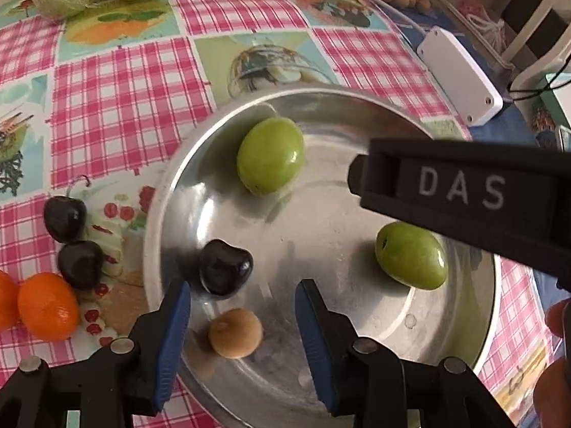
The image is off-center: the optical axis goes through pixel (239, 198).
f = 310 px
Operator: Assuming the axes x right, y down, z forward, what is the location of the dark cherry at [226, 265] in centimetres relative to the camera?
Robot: (-0.7, 2.9, 15.5)
